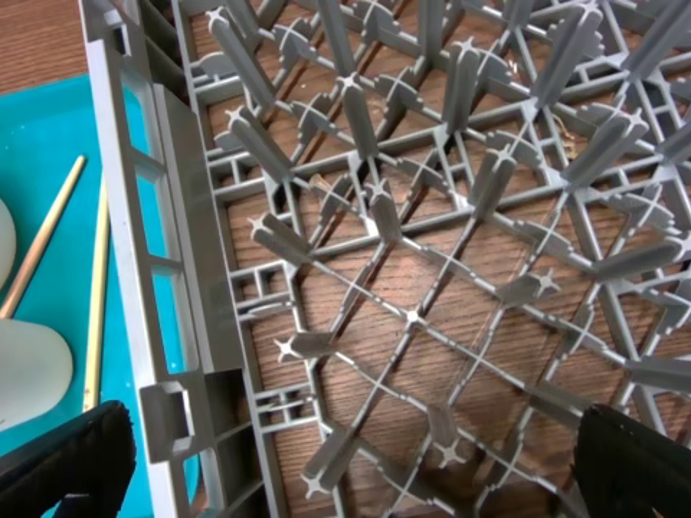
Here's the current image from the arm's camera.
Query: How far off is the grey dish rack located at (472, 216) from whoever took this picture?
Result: 264 mm
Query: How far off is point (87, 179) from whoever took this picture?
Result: 323 mm
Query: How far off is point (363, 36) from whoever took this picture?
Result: 291 mm
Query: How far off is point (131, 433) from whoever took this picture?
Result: 97 mm
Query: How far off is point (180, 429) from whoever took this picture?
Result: 204 mm
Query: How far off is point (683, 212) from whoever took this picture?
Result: 248 mm
